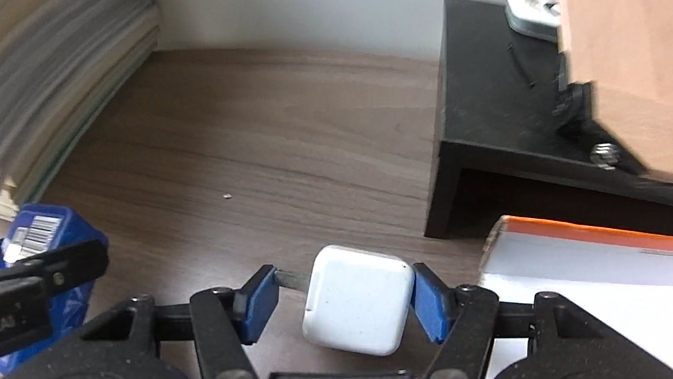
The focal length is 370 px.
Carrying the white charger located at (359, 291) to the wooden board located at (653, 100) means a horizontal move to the right in the frame.
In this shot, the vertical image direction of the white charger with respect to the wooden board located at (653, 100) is down.
